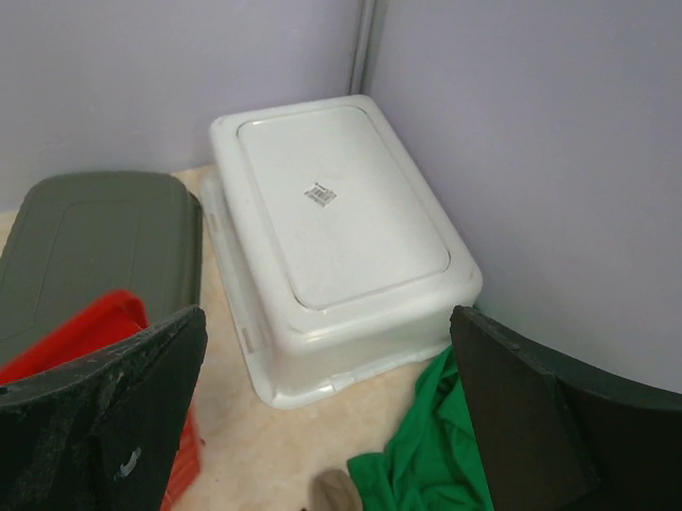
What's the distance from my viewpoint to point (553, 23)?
roughly 36 cm

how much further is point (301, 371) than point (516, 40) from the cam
roughly 7 cm

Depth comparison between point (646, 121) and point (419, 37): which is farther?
point (419, 37)

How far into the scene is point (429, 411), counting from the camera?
roughly 52 cm

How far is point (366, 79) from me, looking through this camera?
roughly 70 cm

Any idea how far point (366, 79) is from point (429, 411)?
roughly 53 cm

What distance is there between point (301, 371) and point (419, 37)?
roughly 45 cm

